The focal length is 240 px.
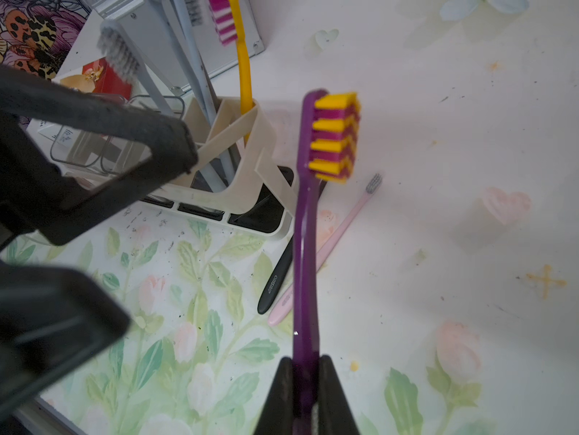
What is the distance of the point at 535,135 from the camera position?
225 mm

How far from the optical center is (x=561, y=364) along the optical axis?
6.73 inches

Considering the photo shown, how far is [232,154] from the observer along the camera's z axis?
0.223 metres

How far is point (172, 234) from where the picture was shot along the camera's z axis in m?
0.329

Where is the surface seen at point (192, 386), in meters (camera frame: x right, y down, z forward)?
(-0.103, 0.168, 0.259)

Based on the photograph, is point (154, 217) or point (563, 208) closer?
point (563, 208)

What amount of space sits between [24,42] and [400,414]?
0.903m

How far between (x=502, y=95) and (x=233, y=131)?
0.909ft

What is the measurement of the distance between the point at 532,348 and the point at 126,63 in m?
0.339

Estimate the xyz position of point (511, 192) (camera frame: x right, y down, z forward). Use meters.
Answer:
(0.209, -0.022, 0.217)

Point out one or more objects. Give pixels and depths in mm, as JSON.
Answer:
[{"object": "black toothbrush", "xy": [273, 286], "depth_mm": 256}, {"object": "purple toothbrush", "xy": [303, 245], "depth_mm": 80}, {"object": "toothbrush holder", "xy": [266, 158], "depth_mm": 203}, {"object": "pink toothbrush", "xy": [341, 226], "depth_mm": 257}]

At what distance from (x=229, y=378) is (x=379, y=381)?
148mm

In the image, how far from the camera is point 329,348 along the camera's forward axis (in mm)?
227

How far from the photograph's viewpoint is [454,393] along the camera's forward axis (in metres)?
0.186

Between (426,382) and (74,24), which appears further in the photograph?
(74,24)

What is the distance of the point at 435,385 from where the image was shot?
7.56 inches

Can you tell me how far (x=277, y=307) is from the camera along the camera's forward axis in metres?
0.249

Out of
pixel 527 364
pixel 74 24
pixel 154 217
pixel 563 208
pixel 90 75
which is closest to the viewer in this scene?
pixel 527 364
